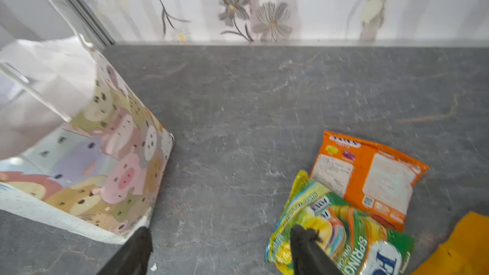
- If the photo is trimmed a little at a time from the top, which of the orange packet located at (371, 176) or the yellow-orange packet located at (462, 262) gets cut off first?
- The orange packet.
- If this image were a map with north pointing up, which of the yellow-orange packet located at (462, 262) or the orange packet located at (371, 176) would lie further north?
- The orange packet.
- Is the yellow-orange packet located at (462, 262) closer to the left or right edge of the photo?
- Right.
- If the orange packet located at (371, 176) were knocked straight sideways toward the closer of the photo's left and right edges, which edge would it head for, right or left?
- Right.
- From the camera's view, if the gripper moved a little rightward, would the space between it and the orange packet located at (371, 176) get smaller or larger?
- Smaller.
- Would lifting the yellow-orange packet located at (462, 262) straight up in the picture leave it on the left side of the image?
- No.
